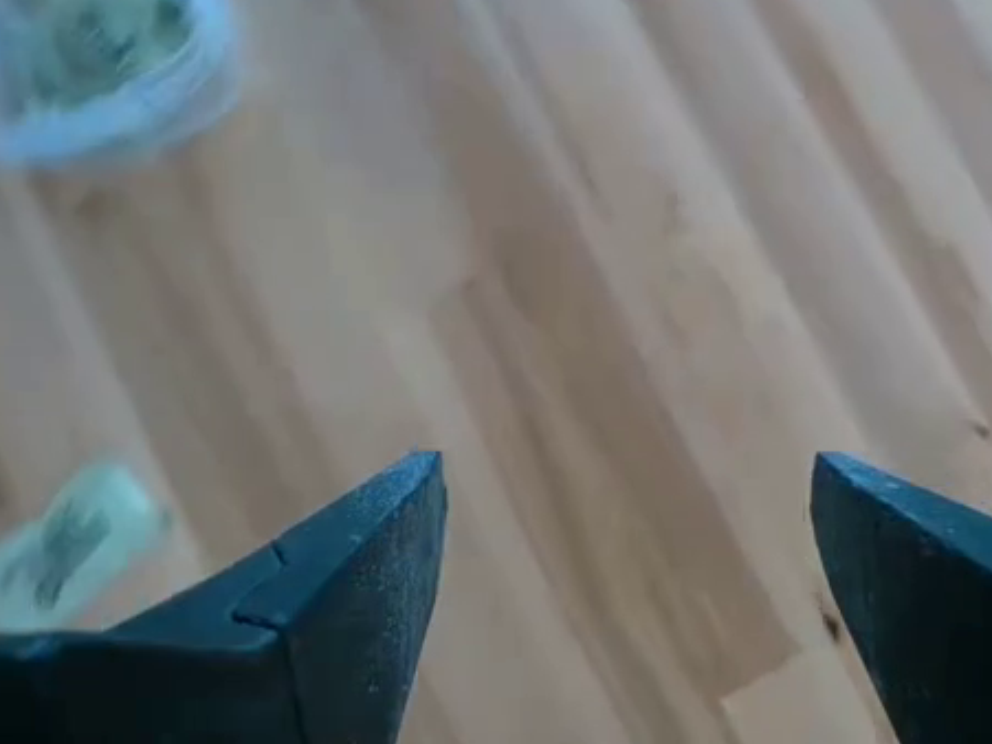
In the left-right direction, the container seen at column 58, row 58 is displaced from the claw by 18.6 cm to the left.
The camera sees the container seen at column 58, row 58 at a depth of 24.0 cm.
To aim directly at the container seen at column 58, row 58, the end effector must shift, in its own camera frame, up.
